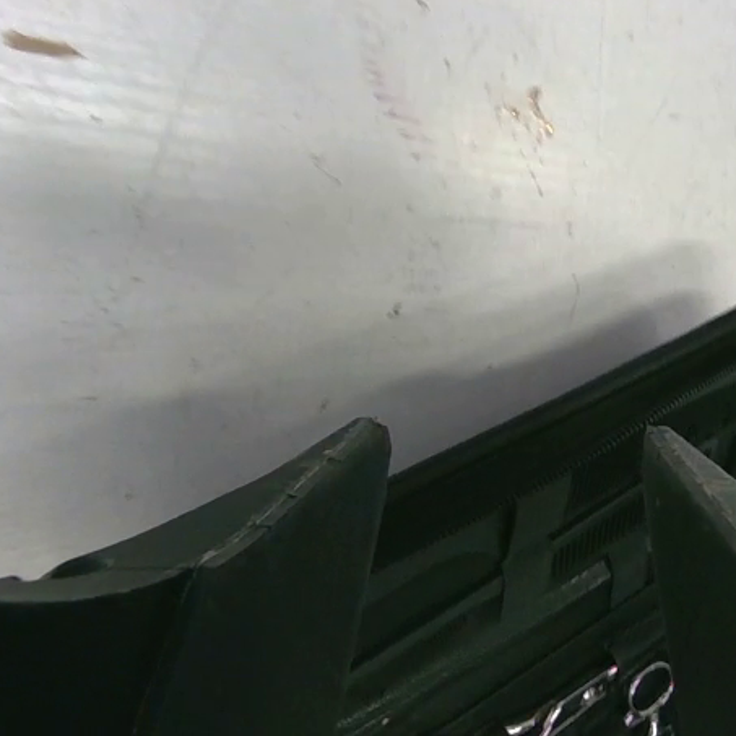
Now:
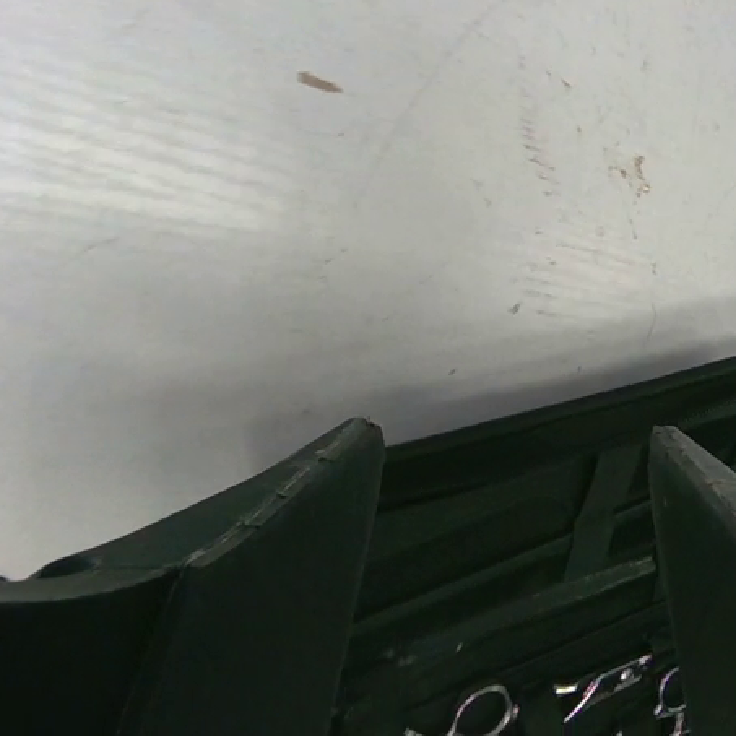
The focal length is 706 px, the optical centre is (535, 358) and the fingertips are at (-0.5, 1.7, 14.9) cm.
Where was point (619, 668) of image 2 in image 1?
[581, 688]
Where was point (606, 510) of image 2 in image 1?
[540, 542]
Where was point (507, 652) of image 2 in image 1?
[453, 703]
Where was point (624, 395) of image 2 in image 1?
[574, 402]
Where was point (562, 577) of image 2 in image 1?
[500, 617]
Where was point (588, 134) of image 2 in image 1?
[461, 67]
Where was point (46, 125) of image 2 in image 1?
out of view
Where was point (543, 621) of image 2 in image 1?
[490, 660]
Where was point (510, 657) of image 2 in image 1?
[456, 708]
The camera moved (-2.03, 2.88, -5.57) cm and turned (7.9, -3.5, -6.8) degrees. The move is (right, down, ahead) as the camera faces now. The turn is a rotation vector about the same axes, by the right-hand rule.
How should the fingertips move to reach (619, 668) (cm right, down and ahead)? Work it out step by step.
In image 1: (581, 688)
Lens distortion: small
Corrected for the turn = (581, 688) rotated by (-7.9, 3.5, 6.8) degrees = (581, 823)
Disparity in y = 823 - 668 = 155 px
Pixels from centre = 823 - 358 = 465 px
Depth = (focal length · move down - pixels from centre · move ahead) / disparity = (706 · 2.88 - 465 · (-5.57)) / 155 = (2033.28 - (-2590.05)) / 155 = 4623.33 / 155 = 29.8 cm
Right of the camera = (x - centre x) · depth / focal length = (619 - 535) · 29.8 / 706 = 3.5 cm
Down from the camera = (y - centre y) · depth / focal length = (668 - 358) · 29.8 / 706 = 13.1 cm
Offset = (right, down, depth) - fingertips = (3.5, 13.1, 29.8) - (-0.5, 1.7, 14.9) = (4.0, 11.4, 14.9) cm
Is that point where the fingertips would close? no
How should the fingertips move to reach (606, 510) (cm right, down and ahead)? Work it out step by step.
In image 1: (540, 542)
Lens distortion: small
Corrected for the turn = (540, 542) rotated by (-7.9, 3.5, 6.8) degrees = (556, 653)
Disparity in y = 653 - 510 = 143 px
Pixels from centre = 653 - 358 = 295 px
Depth = (focal length · move down - pixels from centre · move ahead) / disparity = (706 · 2.88 - 295 · (-5.57)) / 143 = (2033.28 - (-1643.15)) / 143 = 3676.43 / 143 = 25.7 cm
Right of the camera = (x - centre x) · depth / focal length = (606 - 535) · 25.7 / 706 = 2.6 cm
Down from the camera = (y - centre y) · depth / focal length = (510 - 358) · 25.7 / 706 = 5.5 cm
Offset = (right, down, depth) - fingertips = (2.6, 5.5, 25.7) - (-0.5, 1.7, 14.9) = (3.1, 3.8, 10.8) cm
Is that point where the fingertips would close? no
